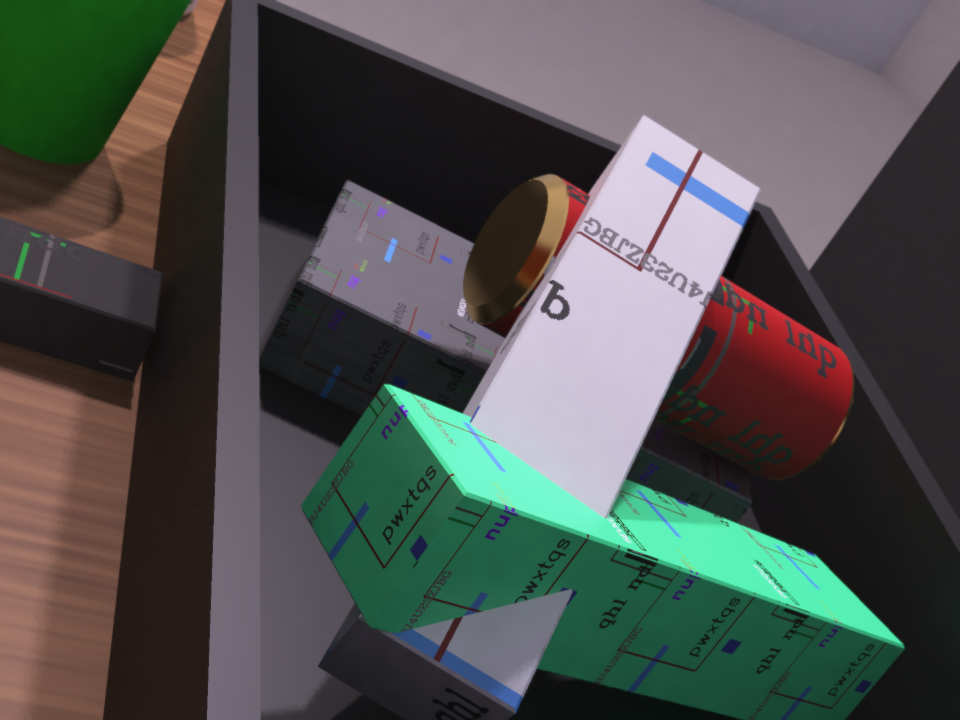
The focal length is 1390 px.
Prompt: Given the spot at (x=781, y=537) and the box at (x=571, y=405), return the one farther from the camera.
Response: spot at (x=781, y=537)

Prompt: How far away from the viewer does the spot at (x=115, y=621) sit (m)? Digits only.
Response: 0.358

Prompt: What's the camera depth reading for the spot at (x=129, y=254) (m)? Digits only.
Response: 0.499

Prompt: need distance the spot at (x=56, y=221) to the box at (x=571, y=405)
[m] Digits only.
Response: 0.225

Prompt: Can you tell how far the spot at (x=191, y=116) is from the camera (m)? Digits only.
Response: 0.532

